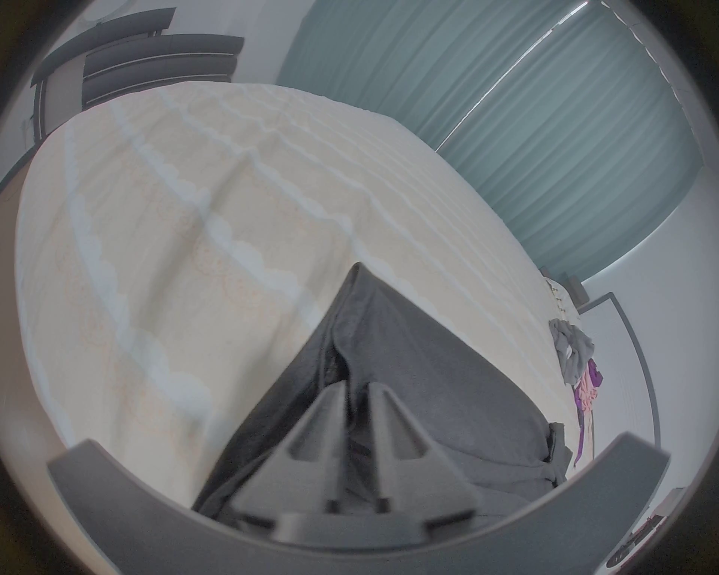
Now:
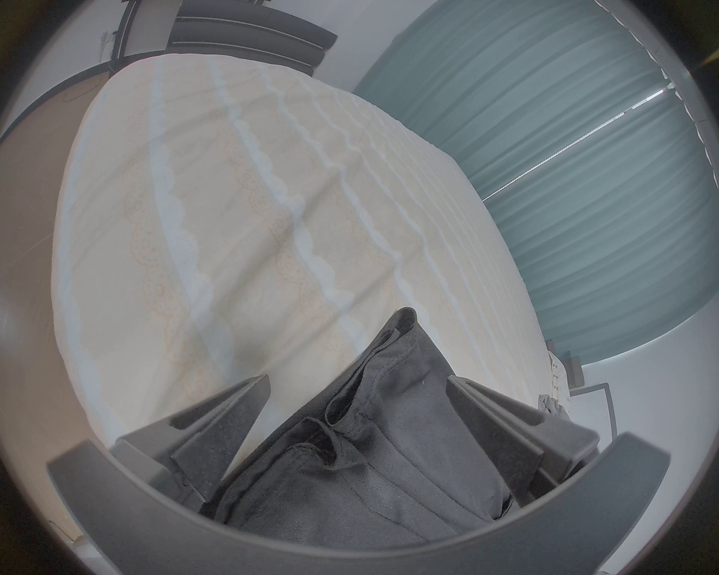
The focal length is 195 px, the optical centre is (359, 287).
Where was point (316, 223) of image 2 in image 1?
[232, 209]
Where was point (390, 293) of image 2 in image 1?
[340, 256]
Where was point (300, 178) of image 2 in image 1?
[209, 173]
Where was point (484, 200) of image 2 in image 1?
[439, 147]
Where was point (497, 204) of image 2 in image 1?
[453, 147]
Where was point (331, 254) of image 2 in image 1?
[255, 234]
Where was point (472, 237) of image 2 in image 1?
[429, 183]
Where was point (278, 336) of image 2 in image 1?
[211, 336]
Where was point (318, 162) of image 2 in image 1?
[228, 152]
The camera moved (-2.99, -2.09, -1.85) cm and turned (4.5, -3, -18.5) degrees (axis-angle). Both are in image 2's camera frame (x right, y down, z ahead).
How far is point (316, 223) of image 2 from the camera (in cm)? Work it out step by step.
In image 1: (232, 209)
Lens distortion: too large to triangulate
Depth ≈ 14.6 cm
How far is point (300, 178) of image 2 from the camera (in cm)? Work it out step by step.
In image 1: (209, 173)
Lens distortion: too large to triangulate
Depth ≈ 15.0 cm
